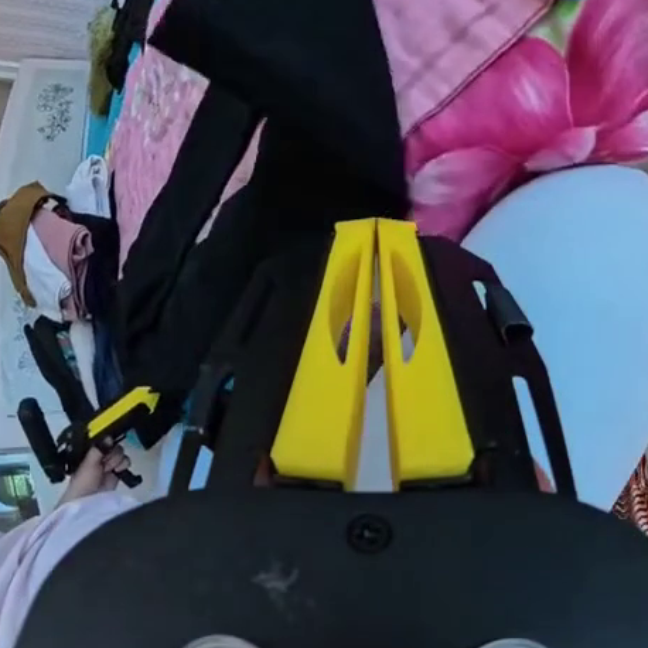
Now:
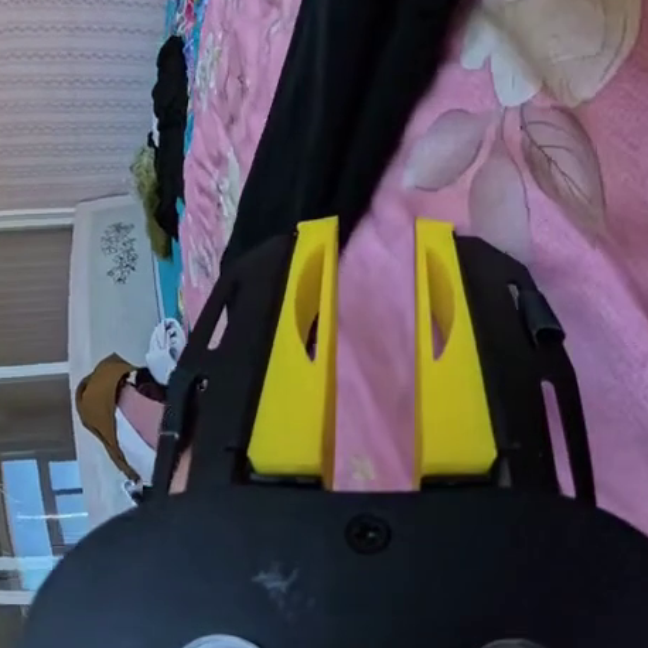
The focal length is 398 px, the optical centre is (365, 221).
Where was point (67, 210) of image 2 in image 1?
[12, 64]
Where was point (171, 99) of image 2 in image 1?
out of view
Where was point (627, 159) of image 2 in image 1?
out of view
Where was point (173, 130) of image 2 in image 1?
out of view
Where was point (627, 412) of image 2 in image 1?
out of view
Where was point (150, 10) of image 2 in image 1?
out of view
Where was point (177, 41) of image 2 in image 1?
out of view
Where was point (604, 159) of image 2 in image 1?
out of view
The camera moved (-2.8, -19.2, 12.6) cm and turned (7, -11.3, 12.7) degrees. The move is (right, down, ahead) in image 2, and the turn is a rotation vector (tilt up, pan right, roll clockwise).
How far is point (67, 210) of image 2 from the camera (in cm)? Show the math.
In image 1: (12, 64)
Lens distortion: too large to triangulate
Estimated depth ≈ 209.8 cm
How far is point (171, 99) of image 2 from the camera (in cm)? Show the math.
In image 1: out of view, so can't triangulate
Estimated depth ≈ 104.1 cm
